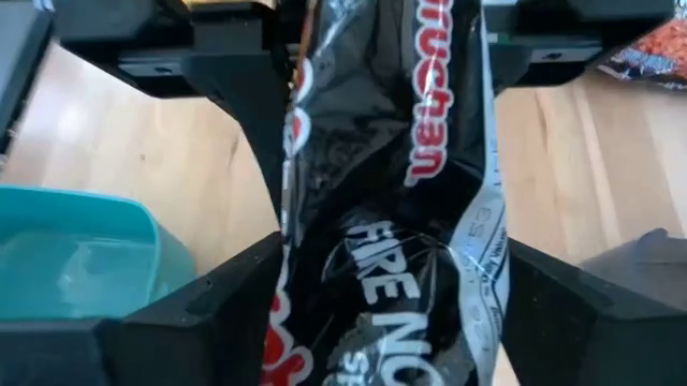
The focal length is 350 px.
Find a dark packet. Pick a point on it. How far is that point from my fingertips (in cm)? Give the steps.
Where the fingertips would meet: at (375, 252), depth ≈ 10.9 cm
Dark packet: at (392, 295), depth ≈ 7.4 cm
Ahead = object depth - fingertip depth = 7.4 - 10.9 = -3.5 cm
Right of the fingertips ≈ 0.0 cm
Down from the fingertips ≈ 0.3 cm
Distance = sqrt(ahead^2 + right^2 + down^2) = sqrt((-3.5)^2 + 0.0^2 + 0.3^2) = 3.5 cm
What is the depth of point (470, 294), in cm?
7.5
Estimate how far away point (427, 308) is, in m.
0.07
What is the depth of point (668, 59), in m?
0.30
